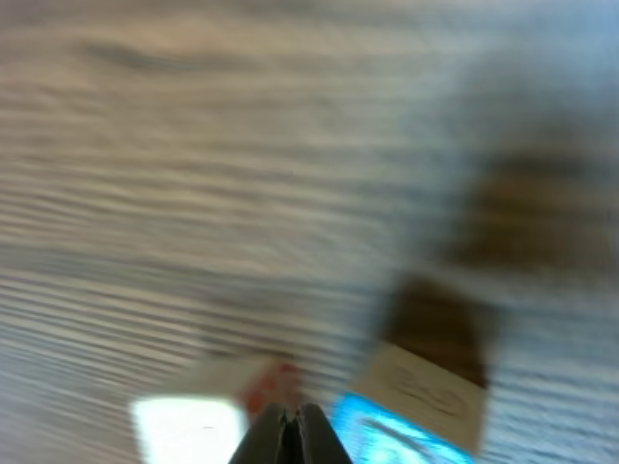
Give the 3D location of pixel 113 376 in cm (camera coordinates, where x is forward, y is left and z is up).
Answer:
(17.5, 6.7, -4.9)

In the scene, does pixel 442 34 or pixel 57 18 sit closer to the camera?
pixel 442 34

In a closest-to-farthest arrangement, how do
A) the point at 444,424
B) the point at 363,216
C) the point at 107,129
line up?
the point at 444,424 < the point at 363,216 < the point at 107,129

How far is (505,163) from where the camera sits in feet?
0.391

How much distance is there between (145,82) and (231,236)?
0.051 m

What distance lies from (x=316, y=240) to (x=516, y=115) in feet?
0.185

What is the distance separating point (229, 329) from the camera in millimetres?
154

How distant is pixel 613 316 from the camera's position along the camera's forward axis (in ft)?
0.380

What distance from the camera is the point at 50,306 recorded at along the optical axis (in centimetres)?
18.1

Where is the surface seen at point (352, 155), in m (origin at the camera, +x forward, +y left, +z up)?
(0.132, -0.010, 0.019)

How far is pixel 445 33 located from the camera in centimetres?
11.9

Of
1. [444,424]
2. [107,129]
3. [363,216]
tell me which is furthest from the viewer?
[107,129]

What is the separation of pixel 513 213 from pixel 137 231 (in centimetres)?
10.8

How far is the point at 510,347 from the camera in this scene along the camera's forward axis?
0.410ft

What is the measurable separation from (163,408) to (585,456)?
0.332ft

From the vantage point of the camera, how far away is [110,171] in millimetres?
161

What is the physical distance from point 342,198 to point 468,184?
0.031 metres

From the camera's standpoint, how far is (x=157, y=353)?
0.544 ft

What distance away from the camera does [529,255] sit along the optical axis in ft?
0.394

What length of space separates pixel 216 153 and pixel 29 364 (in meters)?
0.115

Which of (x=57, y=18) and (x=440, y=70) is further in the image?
(x=57, y=18)

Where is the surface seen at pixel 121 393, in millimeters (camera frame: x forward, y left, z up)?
(174, 64, -55)

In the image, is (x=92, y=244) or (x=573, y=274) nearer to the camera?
(x=573, y=274)
